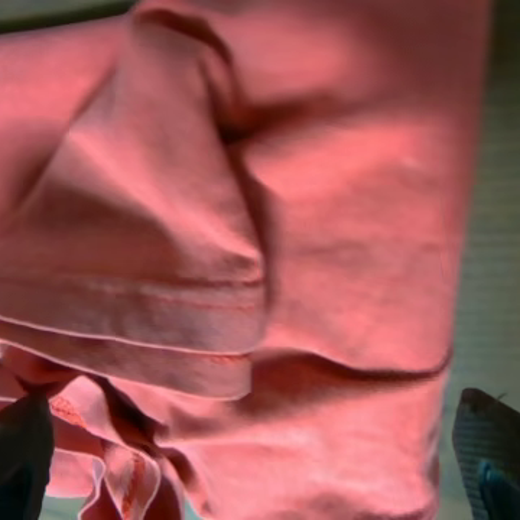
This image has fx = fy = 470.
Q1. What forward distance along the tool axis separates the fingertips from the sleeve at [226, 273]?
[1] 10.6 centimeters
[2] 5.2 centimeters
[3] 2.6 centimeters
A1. [2] 5.2 centimeters

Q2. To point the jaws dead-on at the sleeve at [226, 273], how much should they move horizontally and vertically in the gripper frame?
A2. left 0.7 centimeters, up 1.0 centimeters

